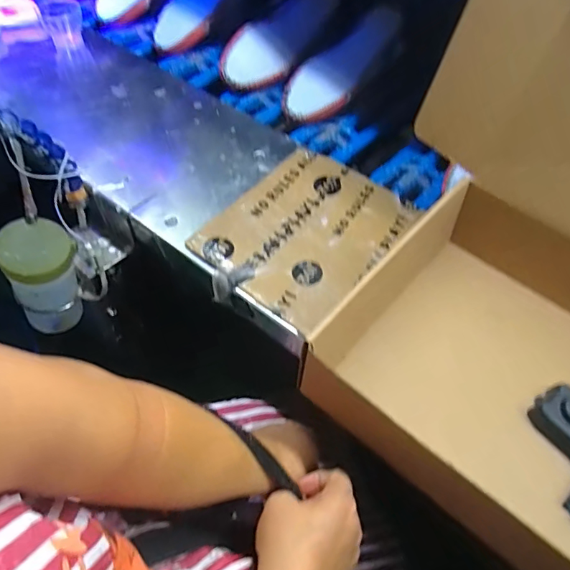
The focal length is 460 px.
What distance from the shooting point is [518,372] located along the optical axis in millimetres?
455

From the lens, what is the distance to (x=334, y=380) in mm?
347

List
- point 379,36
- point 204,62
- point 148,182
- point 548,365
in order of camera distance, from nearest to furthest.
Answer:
point 548,365, point 148,182, point 379,36, point 204,62

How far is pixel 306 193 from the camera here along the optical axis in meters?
0.569

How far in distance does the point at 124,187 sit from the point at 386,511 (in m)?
0.514

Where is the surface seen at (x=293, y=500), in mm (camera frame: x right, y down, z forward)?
(6, 154, 320)

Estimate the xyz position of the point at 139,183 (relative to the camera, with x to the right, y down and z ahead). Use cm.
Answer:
(-18.0, -12.5, 57.7)

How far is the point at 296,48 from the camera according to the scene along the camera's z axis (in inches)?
30.34

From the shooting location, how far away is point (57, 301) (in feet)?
1.768

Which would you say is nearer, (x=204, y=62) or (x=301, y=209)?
(x=301, y=209)

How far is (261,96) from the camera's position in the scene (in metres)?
0.746

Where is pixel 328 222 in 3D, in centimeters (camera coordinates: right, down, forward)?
(5.1, -7.2, 54.3)

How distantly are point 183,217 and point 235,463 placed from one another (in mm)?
322

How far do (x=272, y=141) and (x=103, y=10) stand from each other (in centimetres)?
51.8

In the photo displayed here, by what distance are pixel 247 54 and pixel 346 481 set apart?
647 millimetres

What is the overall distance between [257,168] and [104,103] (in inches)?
10.01

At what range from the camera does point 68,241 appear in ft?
1.677

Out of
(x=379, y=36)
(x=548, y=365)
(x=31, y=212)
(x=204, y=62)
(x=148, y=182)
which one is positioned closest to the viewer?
(x=548, y=365)

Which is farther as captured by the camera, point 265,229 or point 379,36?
point 379,36

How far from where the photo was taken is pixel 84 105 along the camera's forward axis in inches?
26.03

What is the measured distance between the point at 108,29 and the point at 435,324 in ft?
2.529

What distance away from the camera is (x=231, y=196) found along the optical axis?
566mm

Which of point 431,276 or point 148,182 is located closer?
point 431,276
